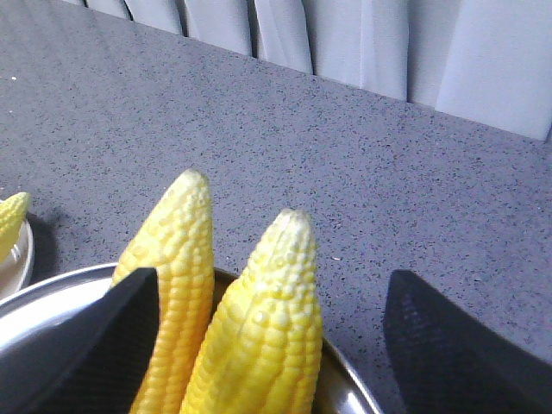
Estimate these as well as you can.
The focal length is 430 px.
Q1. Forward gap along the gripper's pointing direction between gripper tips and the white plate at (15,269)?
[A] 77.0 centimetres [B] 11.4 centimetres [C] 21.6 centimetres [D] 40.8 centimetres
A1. C

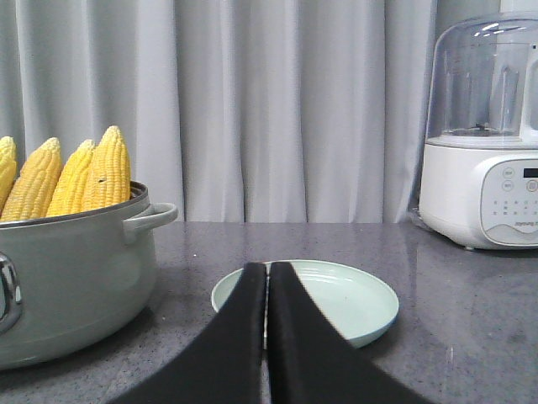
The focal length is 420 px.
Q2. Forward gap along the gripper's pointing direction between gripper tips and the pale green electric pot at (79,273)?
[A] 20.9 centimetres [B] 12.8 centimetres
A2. A

